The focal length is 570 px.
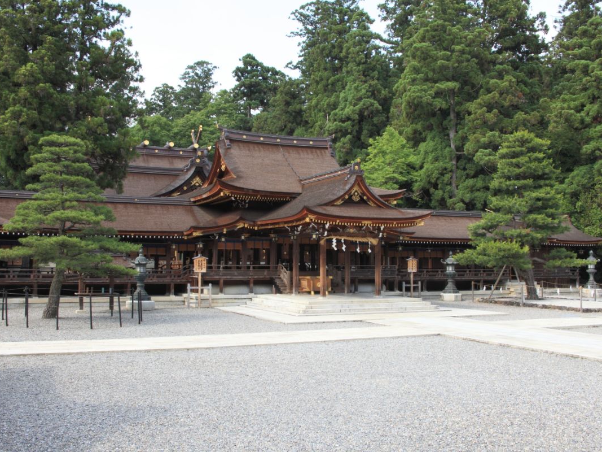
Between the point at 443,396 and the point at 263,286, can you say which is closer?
the point at 443,396

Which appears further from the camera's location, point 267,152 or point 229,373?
point 267,152

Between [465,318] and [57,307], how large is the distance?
44.4 feet

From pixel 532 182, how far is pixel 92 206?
20.0 metres

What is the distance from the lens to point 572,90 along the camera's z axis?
140ft

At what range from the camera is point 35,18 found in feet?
97.5

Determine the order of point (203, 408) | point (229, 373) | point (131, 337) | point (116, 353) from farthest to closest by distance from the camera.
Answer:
point (131, 337) → point (116, 353) → point (229, 373) → point (203, 408)

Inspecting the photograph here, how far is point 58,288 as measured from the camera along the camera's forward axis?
1866cm

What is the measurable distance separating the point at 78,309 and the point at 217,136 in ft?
131

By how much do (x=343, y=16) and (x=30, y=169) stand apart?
154 ft

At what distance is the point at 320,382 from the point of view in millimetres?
9590

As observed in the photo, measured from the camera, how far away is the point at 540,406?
8.11 meters

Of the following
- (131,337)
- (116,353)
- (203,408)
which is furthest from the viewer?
(131,337)

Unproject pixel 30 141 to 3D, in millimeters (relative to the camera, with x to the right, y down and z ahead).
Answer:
(-13284, -4137, 27976)

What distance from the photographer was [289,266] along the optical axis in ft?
94.2

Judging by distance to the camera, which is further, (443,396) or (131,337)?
(131,337)

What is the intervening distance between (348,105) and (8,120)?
3049cm

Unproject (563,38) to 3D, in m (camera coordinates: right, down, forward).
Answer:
(22.76, -16.28, 50.01)

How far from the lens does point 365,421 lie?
287 inches

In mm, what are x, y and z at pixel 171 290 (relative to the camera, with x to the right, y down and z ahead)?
(-5980, 2977, 26356)

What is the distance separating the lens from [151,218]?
91.9 ft

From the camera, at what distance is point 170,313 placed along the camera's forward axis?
21399 mm

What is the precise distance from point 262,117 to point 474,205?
88.7 ft
